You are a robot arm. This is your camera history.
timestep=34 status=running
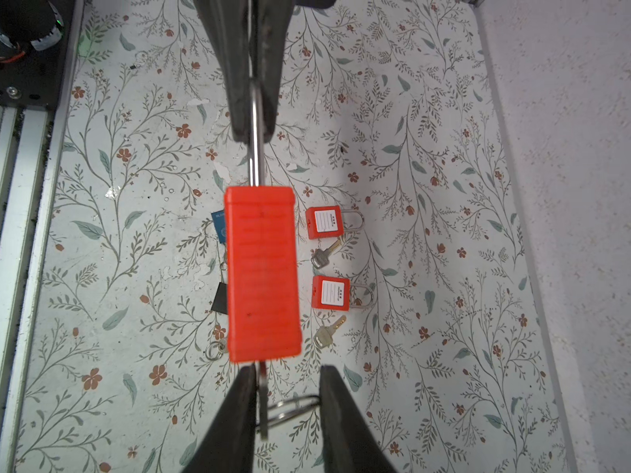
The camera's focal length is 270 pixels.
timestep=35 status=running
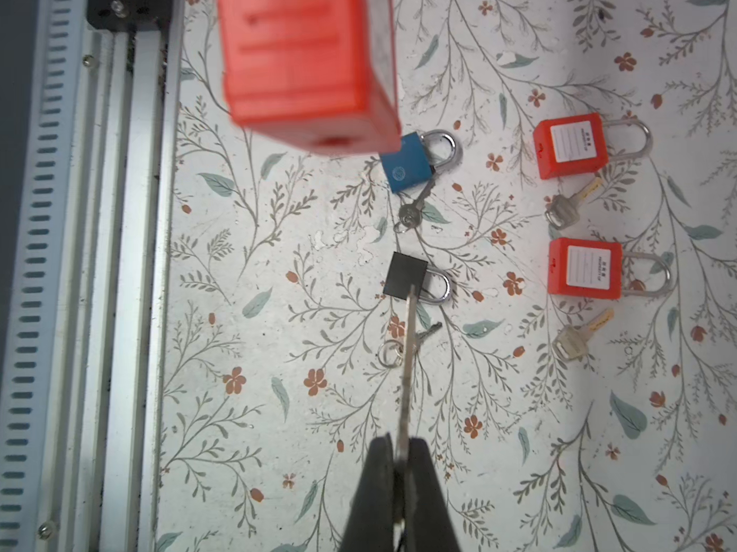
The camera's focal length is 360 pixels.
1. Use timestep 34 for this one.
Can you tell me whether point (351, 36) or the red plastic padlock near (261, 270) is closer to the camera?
The red plastic padlock near (261, 270)
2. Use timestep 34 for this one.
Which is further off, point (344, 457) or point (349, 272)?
Point (349, 272)
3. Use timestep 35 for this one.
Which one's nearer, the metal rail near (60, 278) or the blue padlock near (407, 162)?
The blue padlock
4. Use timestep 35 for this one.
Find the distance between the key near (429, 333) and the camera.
Around 27.4 cm
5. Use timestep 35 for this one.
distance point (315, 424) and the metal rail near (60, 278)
Around 23.7 cm
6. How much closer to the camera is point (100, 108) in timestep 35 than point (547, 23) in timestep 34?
19.7 cm
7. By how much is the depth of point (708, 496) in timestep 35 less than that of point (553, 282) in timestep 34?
27.4 cm
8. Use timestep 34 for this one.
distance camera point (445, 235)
Around 45.3 cm
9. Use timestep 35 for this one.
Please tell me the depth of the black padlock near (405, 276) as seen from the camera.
Around 26.9 cm
